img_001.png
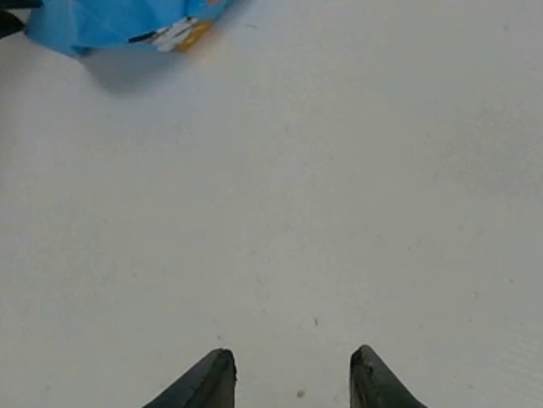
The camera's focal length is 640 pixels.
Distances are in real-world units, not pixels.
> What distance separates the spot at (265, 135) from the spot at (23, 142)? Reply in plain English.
Straight-line distance, the spot at (265, 135) to the spot at (23, 142): 23.2 cm.
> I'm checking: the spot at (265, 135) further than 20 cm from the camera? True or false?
True.
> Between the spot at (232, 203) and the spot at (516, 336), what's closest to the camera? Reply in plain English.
Of the spot at (232, 203) and the spot at (516, 336), the shallower in depth is the spot at (516, 336).
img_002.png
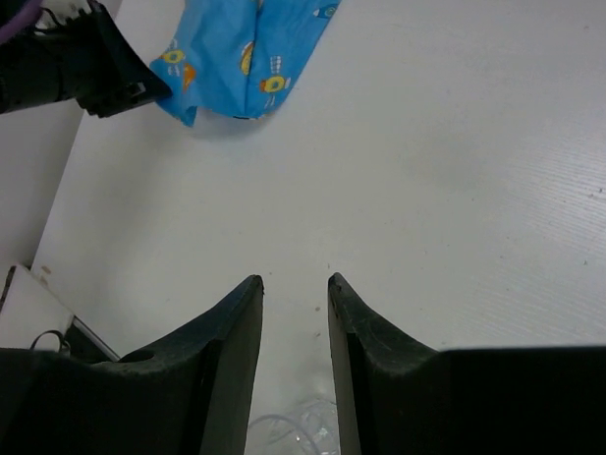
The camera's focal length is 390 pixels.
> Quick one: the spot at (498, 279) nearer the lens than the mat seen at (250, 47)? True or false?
True.
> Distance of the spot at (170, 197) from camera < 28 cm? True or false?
False.
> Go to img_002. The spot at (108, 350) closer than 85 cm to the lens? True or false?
True.
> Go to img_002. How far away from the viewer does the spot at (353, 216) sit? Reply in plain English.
The distance from the camera to the spot at (353, 216) comes out to 39.5 cm.
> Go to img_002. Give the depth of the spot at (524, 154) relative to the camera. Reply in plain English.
Looking through the camera, the spot at (524, 154) is about 32.3 cm away.
